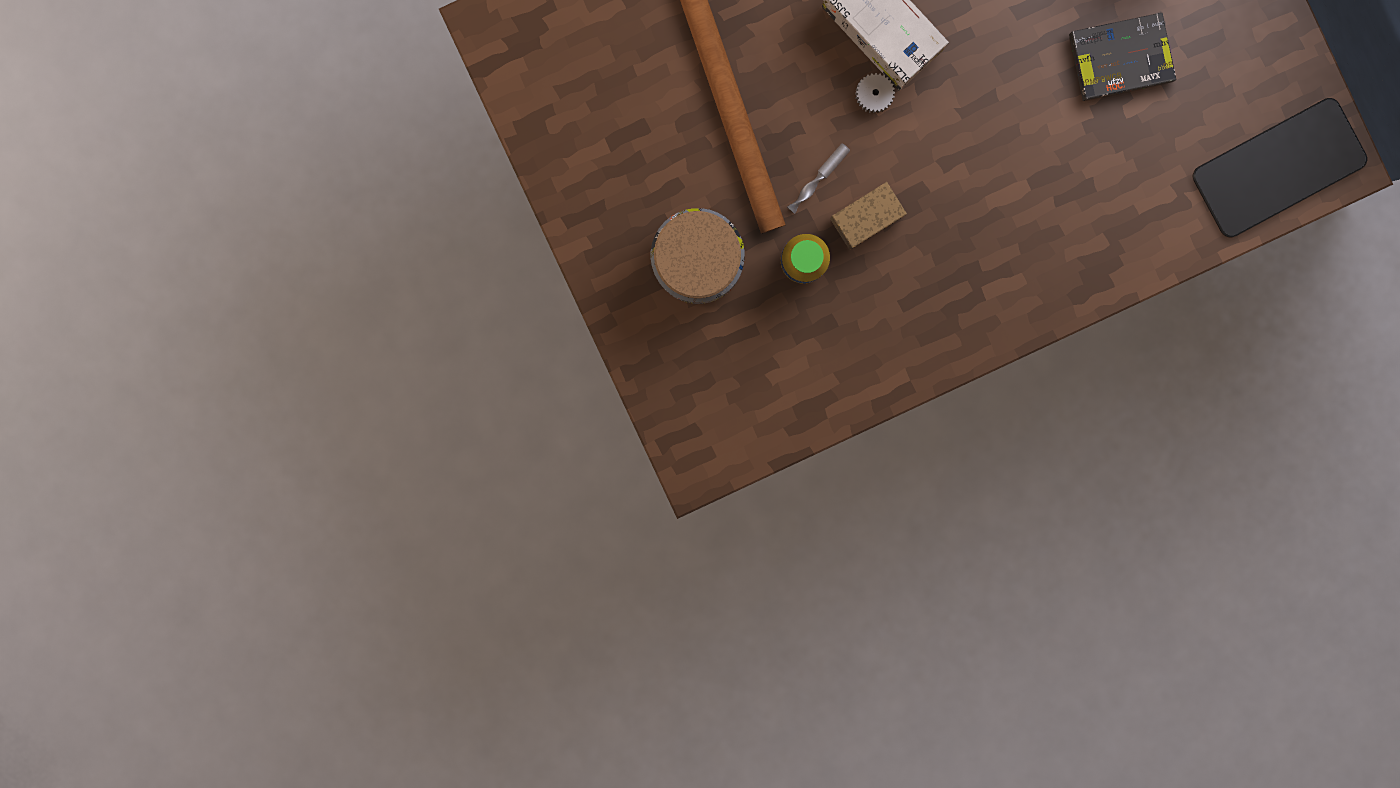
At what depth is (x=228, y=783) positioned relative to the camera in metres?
3.501

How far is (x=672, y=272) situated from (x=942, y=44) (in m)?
0.330

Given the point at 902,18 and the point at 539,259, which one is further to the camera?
the point at 539,259

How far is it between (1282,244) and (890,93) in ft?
2.731

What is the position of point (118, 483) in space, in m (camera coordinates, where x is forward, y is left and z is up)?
(3.497, 0.684, -0.105)

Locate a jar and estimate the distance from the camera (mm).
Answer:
(697, 255), 2749 mm

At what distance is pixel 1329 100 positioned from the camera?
9.332 ft

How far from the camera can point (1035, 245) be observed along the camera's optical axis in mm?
2856

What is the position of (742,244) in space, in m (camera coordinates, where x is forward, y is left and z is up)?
(2.768, -0.040, 0.139)

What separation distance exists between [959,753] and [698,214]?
39.34 inches

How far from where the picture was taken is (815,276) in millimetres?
2772

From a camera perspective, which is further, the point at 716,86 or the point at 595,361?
the point at 595,361

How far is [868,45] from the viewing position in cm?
278.0

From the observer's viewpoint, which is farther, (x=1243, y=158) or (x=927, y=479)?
(x=927, y=479)

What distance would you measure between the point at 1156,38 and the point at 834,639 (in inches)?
37.66

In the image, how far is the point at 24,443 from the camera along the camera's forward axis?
11.473 ft

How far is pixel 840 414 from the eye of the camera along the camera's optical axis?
2859 millimetres

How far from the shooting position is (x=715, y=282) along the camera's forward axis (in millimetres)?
2749
